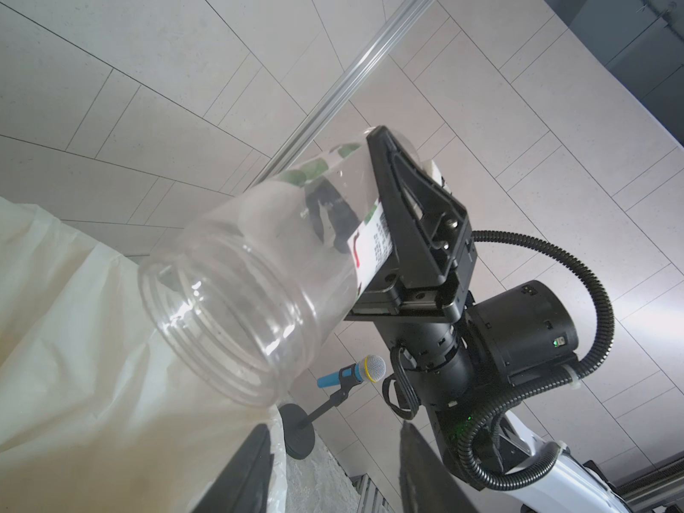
- Camera-to-pixel (585, 402) range? (in cm) Just the number.
= 60.4
- Can you tell how far pixel (453, 281) is from the camera? (in cm) Just the number.
= 16.7
- What's the distance to pixel (568, 51) from the camera position? (in cm) Just the number.
= 59.7
